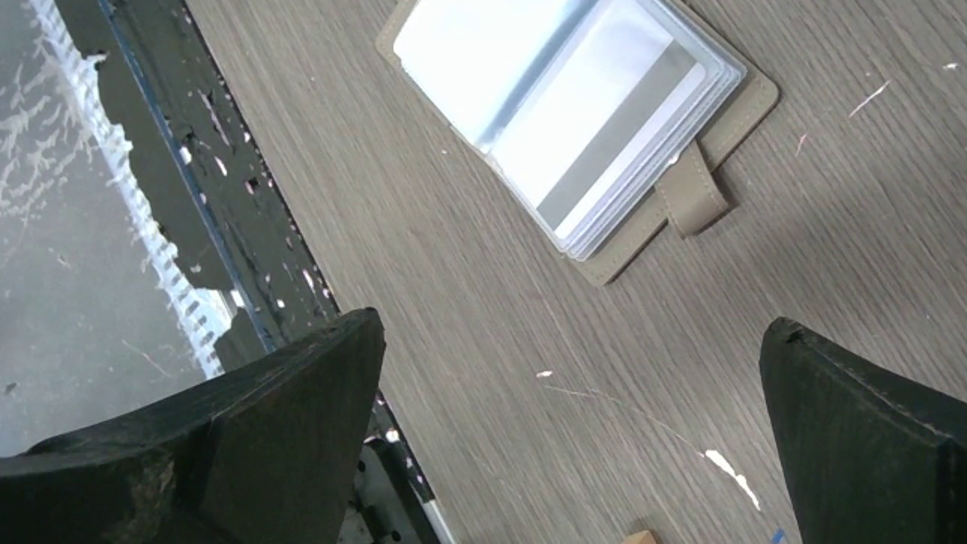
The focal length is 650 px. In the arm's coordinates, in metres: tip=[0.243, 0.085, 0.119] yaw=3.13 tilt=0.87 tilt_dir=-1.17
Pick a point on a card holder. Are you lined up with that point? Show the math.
Card holder: at (688, 203)
Going straight down, the gripper lands at: (697, 273)
Error right in the image ≈ 0.000 m
Error up in the image ≈ 0.027 m
Image right, in the arm's axes = (cos(yaw), sin(yaw)) = (cos(3.13), sin(3.13)) = (-1.000, 0.012)
Image up, in the arm's axes = (-sin(yaw), cos(yaw)) = (-0.012, -1.000)
Move = error right × image right + error up × image up = 0.000 × (-1.000, 0.012) + 0.027 × (-0.012, -1.000) = (0.000, -0.027) m
Target = tip + move = (0.243, 0.085) + (0.000, -0.027) = (0.243, 0.058) m
Length of the move = √(0.000² + (-0.027)²) = 0.027 m
Lined up (within 0.02 m)? 0.027 ≥ 0.02, so no
